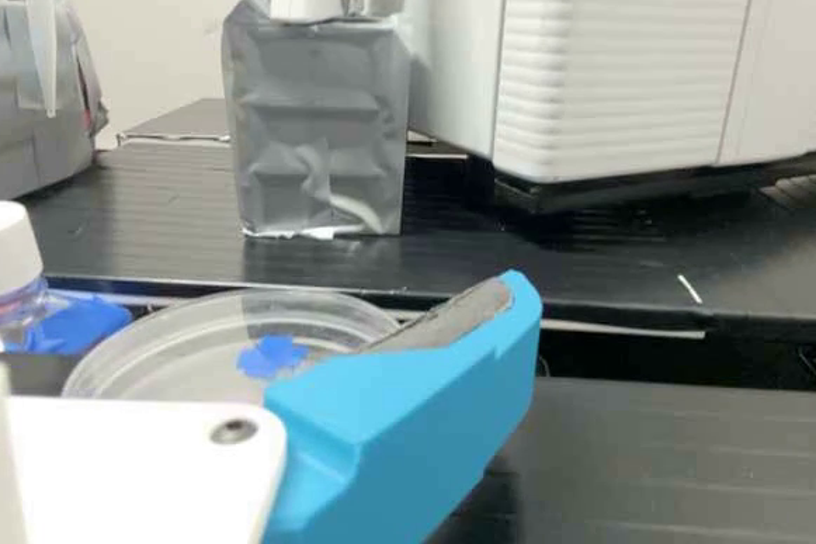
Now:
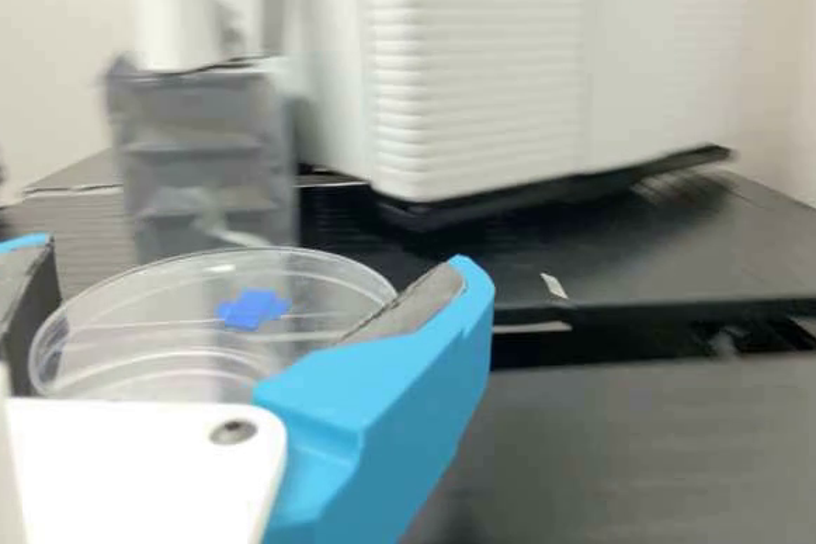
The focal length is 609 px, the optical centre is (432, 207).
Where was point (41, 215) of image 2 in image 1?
[140, 162]
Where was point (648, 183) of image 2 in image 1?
[778, 183]
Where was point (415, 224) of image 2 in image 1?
[531, 206]
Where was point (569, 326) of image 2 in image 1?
[700, 334]
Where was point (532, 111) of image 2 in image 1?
[673, 93]
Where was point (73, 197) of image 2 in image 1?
[171, 145]
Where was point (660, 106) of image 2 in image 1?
[809, 99]
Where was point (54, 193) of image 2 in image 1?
[152, 140]
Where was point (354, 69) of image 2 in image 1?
[481, 33]
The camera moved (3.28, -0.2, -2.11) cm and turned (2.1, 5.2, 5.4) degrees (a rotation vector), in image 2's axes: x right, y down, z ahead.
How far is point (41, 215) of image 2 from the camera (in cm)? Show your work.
In image 1: (140, 162)
Lens distortion: small
Corrected for the turn = (140, 162) rotated by (-2.1, -5.2, -5.4) degrees = (67, 214)
Parallax in x = 67 - 41 = 26 px
Pixels from centre = 67 - 432 = -365 px
Depth = (focal length × move right - pixels from centre × move ahead) / parallax = (609 × 3.28 - (-365) × (-2.11)) / 26 = (1997.52 - 770.15) / 26 = 1227.37 / 26 = 47.2 cm
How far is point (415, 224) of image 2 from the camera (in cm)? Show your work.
In image 1: (531, 206)
Lens distortion: small
Corrected for the turn = (531, 206) rotated by (-2.1, -5.2, -5.4) degrees = (476, 222)
Parallax in x = 476 - 415 = 61 px
Pixels from centre = 476 - 432 = 44 px
Depth = (focal length × move right - pixels from centre × move ahead) / parallax = (609 × 3.28 - 44 × (-2.11)) / 61 = (1997.52 - (-92.84)) / 61 = 2090.36 / 61 = 34.3 cm
